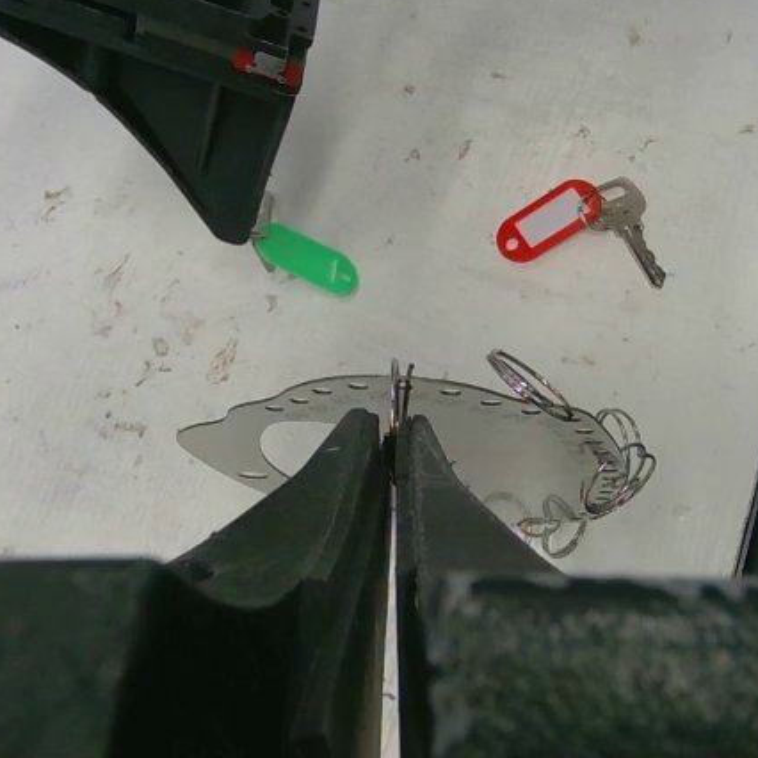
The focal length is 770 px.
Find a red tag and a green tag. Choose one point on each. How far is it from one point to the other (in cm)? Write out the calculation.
Red tag: pixel (564, 207), depth ≈ 33.5 cm
Green tag: pixel (292, 251), depth ≈ 33.0 cm
Difference across the image ≈ 11.9 cm
Depth difference = 33.5 − 33.0 = 0.5 cm
Distance = √(difference across the image² + depth difference²) = √(11.9² + 0.5²) = 11.9 cm
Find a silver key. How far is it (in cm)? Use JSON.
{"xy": [623, 207], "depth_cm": 33.4}
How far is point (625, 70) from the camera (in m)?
0.36
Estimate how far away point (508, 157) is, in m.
0.35
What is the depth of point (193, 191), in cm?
28.0
